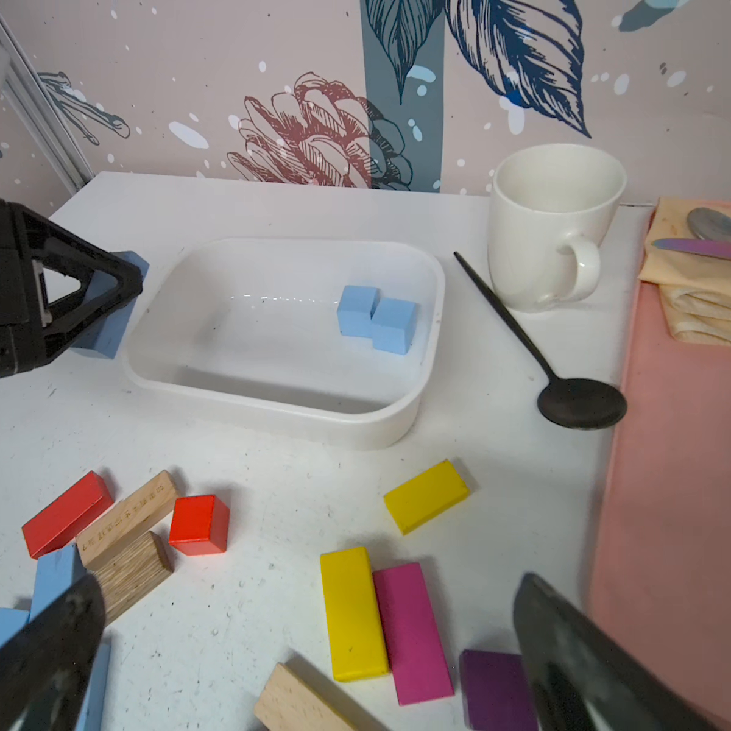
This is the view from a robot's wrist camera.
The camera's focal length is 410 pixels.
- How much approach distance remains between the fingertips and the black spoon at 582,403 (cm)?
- 17.3 cm along the approach axis.
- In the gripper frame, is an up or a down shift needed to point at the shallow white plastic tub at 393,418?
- It's down.
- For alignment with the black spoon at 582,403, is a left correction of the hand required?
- Nope
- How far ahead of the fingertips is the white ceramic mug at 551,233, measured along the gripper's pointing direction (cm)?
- Approx. 22.0 cm.
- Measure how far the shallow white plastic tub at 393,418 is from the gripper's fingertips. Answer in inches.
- 6.6 in away.
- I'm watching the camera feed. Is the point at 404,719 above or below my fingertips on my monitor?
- The point at 404,719 appears below the fingertips in the image.
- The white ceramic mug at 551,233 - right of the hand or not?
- Yep
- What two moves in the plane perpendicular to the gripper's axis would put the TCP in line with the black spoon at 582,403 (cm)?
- Aligning the claw with the black spoon at 582,403 in the gripper's own frame takes 18.0 cm to the right and 5.8 cm down.
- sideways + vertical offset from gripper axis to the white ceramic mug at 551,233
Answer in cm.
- It's 16.0 cm to the right and 3.7 cm up.
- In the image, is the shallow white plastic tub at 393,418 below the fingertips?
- Nope.
